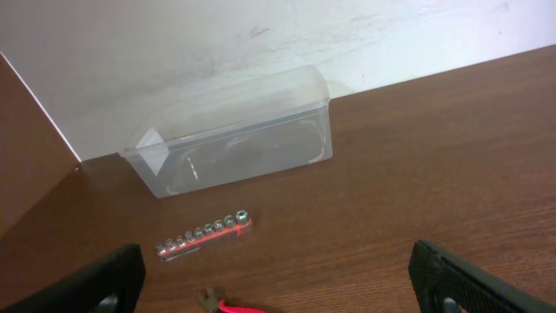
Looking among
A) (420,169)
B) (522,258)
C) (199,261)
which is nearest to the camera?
(522,258)

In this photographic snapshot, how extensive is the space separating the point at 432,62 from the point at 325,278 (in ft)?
1.68

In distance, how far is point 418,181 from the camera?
1.127ft

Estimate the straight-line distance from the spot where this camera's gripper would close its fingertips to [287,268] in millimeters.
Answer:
211

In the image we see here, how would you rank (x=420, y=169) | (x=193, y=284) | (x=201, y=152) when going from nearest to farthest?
(x=193, y=284) → (x=420, y=169) → (x=201, y=152)

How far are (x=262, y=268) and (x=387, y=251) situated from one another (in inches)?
5.03

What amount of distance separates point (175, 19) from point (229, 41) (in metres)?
0.11

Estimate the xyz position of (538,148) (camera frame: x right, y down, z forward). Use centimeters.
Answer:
(31.2, -1.0, 33.6)

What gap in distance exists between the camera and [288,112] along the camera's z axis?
0.37m

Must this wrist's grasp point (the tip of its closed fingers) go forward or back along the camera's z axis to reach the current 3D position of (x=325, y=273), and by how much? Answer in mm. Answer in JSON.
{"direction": "forward", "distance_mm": 178}

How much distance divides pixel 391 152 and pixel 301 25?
30.7 centimetres

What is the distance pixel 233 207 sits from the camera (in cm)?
39.5

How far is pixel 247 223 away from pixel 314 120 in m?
0.16

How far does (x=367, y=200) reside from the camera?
1.113 feet

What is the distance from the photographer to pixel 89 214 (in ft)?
1.58

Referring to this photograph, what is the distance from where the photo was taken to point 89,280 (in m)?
0.07

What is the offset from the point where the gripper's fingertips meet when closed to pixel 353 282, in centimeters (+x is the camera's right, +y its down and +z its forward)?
(6.9, 8.2, 16.4)

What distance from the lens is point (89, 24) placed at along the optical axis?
545 millimetres

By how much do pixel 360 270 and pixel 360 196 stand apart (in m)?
0.10

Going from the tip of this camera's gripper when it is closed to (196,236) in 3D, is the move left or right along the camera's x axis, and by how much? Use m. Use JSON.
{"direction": "left", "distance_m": 0.100}

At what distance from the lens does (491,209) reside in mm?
284

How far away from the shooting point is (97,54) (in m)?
0.57

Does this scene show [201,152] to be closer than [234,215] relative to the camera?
No

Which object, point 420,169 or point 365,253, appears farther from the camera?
point 420,169

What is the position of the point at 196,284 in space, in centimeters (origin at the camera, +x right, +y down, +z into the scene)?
(-8.9, 13.8, 30.3)

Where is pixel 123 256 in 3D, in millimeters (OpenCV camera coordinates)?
(-47, 30, 84)
